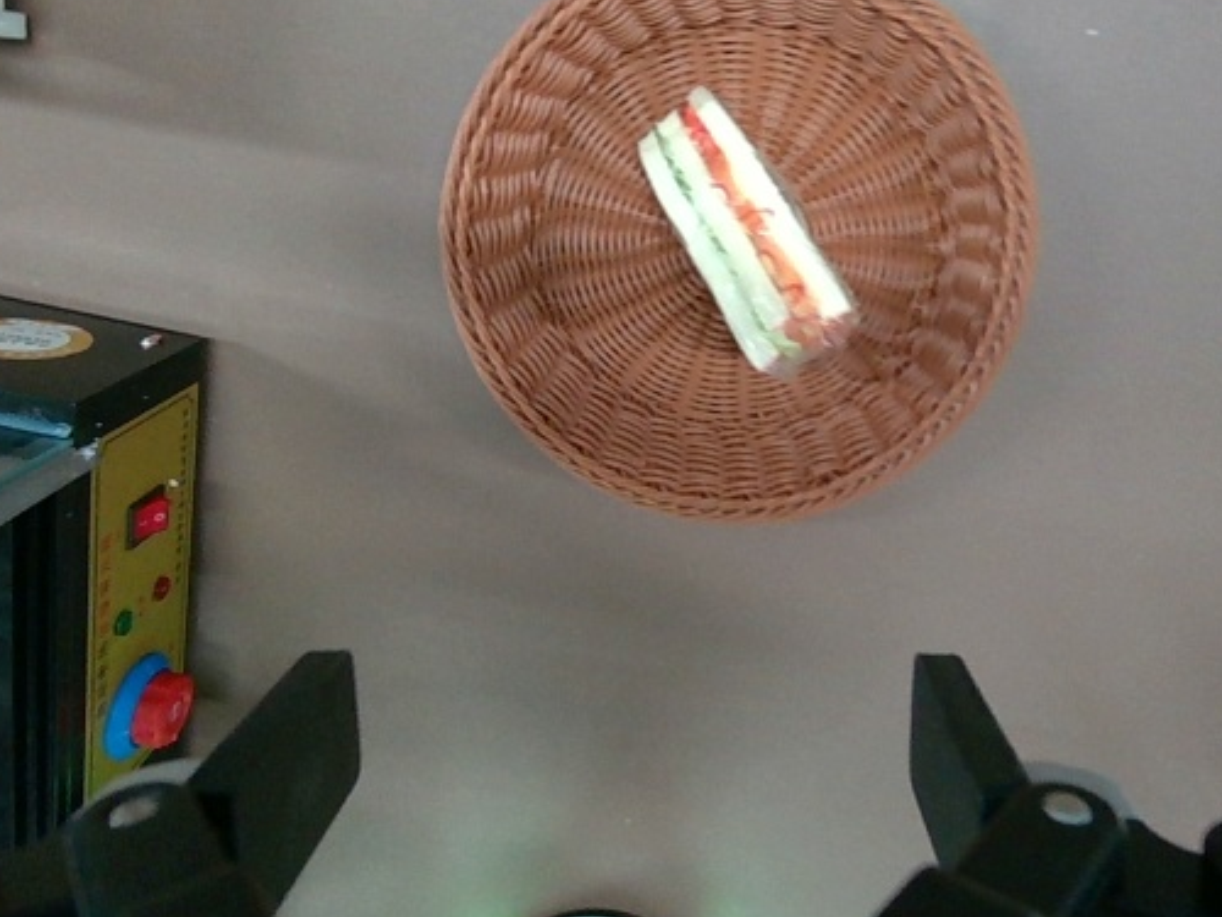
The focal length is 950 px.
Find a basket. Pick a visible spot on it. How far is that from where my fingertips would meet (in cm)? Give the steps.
Where the fingertips would meet: at (642, 668), depth ~ 16.3 cm
Basket: at (878, 108), depth ~ 48.7 cm
Ahead = object depth - fingertip depth = 48.7 - 16.3 = 32.4 cm
Right of the fingertips ~ 9.7 cm
Down from the fingertips ~ -18.4 cm
Straight-line distance = sqrt(ahead**2 + right**2 + down**2) = sqrt(32.4**2 + 9.7**2 + (-18.4)**2) = 38.5 cm
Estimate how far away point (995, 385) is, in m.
0.545
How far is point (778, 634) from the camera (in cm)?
59.4
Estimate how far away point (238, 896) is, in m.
0.085
